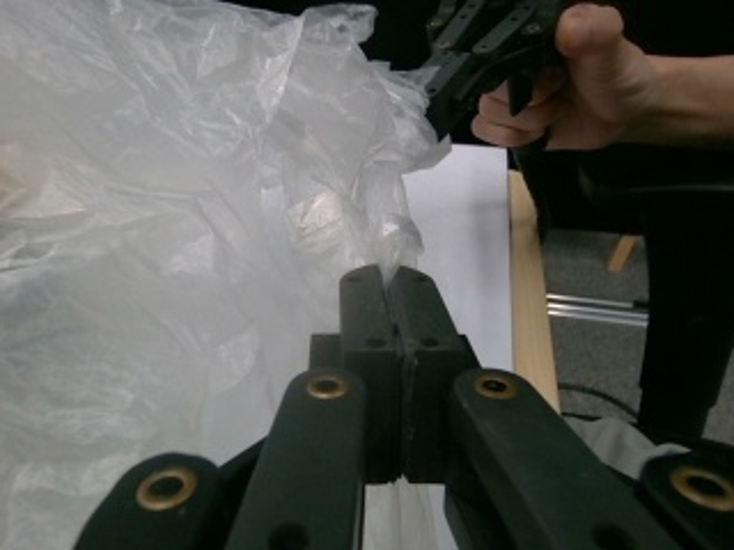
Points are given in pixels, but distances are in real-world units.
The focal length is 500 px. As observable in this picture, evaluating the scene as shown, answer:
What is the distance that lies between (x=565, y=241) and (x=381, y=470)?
67.82 inches

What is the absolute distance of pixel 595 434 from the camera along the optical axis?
39.6 cm

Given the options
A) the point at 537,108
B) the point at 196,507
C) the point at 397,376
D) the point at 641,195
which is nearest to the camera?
the point at 196,507

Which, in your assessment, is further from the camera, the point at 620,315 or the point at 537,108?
the point at 620,315

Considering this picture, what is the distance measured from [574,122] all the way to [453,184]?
13.3cm

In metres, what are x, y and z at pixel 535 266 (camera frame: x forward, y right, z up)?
(0.369, 0.121, 0.006)

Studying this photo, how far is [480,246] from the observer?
357 millimetres

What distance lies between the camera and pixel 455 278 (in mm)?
327

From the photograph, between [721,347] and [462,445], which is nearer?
[462,445]

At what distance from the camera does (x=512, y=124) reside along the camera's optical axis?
29.5 cm

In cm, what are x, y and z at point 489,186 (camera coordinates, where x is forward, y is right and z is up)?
(42.9, 10.3, 7.5)

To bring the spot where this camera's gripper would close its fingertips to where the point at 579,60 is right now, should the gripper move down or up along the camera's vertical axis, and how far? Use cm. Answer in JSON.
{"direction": "up", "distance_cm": 11.7}

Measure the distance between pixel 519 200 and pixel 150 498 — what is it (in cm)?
43.1

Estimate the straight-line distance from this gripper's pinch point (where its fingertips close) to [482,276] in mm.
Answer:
229

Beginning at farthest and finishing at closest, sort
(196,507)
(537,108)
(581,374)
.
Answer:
(581,374)
(537,108)
(196,507)

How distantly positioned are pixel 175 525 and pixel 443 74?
21.8 centimetres

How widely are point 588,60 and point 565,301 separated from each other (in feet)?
3.92

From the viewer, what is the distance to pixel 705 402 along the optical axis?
517 millimetres

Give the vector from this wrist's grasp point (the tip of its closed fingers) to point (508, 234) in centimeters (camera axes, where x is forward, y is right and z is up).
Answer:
(26.0, 10.0, 3.6)

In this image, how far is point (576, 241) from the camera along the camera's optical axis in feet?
5.48

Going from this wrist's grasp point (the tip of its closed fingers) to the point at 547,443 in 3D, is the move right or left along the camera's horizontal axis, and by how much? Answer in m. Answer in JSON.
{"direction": "right", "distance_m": 0.019}

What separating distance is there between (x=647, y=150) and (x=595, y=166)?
4.0 cm

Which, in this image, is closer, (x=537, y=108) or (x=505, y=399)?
(x=505, y=399)

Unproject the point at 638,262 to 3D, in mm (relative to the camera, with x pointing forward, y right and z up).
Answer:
(1560, 821, 39)

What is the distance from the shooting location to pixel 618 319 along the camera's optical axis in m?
1.32

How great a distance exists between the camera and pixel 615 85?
0.28m

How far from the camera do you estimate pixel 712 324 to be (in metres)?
0.45
